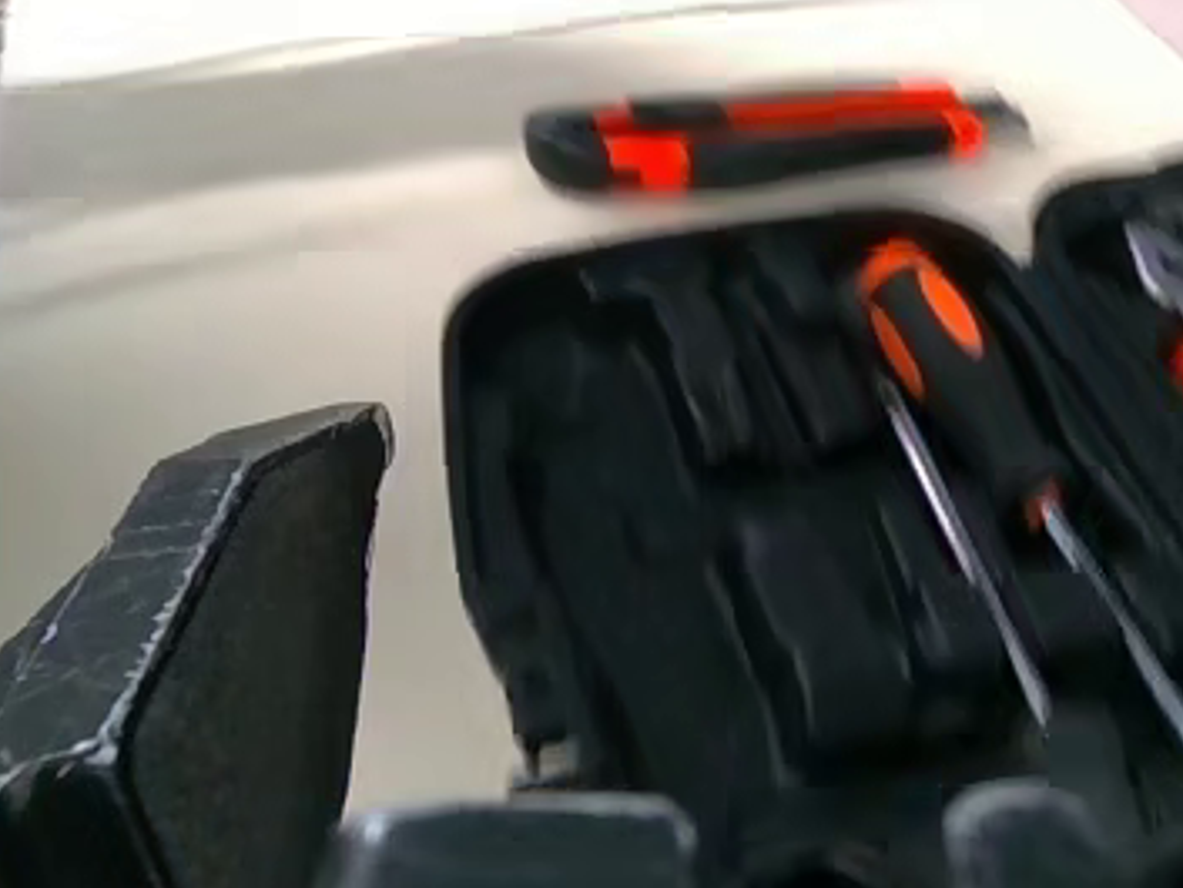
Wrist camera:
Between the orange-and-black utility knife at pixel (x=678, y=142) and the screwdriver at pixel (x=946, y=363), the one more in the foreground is the screwdriver.
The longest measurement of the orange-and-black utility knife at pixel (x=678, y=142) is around 15.7 centimeters.
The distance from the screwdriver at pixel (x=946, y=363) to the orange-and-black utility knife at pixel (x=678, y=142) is 12.4 centimeters.
